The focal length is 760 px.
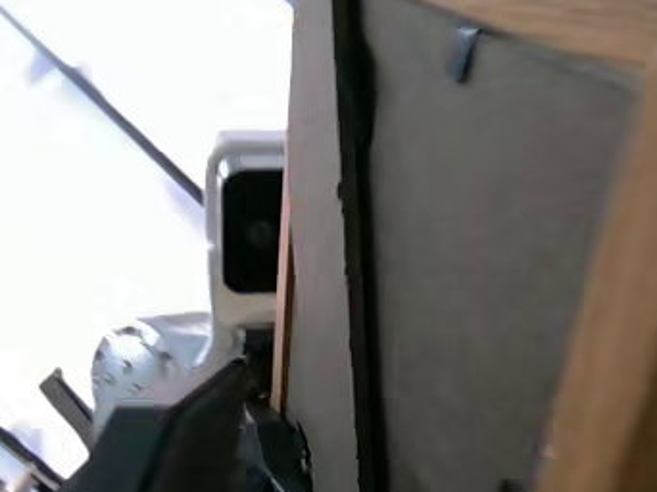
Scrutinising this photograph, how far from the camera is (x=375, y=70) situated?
10.0cm

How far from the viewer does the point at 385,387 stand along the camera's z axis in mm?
104

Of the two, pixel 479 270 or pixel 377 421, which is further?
pixel 377 421

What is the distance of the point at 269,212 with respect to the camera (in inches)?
9.29

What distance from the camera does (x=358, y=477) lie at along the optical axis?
11.1 cm

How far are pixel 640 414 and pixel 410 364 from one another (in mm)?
42

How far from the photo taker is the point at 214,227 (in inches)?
9.35

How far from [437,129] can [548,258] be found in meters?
0.02

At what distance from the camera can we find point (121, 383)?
34.1cm

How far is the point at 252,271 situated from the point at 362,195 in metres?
0.14

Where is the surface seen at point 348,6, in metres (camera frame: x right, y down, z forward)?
(0.003, -0.033, 0.107)

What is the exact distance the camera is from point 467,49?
0.07 metres

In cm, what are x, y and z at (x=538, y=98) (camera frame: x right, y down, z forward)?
(1.8, -1.2, 6.4)

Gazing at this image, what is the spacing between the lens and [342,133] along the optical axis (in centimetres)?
10.8

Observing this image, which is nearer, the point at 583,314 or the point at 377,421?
the point at 583,314

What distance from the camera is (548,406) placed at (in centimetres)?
6.3

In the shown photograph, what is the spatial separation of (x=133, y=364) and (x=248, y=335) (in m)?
0.11

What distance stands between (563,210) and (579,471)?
2.1 cm

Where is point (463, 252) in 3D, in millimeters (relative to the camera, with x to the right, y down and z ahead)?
(14, 1, 77)

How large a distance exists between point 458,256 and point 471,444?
0.065 feet
